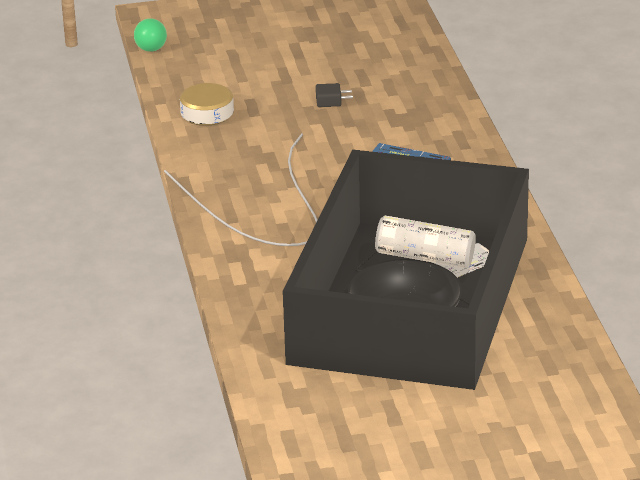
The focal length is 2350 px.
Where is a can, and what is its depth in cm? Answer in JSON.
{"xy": [425, 241], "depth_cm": 326.2}
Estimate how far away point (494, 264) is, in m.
3.146
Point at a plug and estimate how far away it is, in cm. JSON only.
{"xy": [330, 95], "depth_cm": 375.2}
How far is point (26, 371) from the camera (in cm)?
422.6
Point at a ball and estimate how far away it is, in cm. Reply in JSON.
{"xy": [150, 35], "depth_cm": 390.7}
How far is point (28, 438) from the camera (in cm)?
405.7
